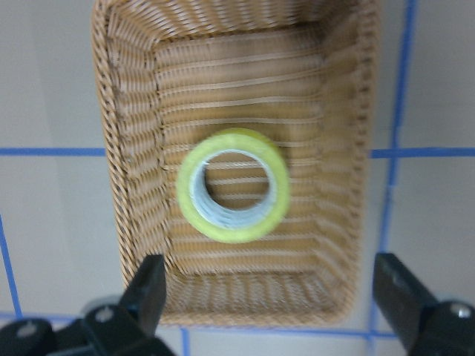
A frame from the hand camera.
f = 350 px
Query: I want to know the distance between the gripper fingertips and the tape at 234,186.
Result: 23.9 cm
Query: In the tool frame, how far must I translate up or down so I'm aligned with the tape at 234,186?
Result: down by 2.1 cm
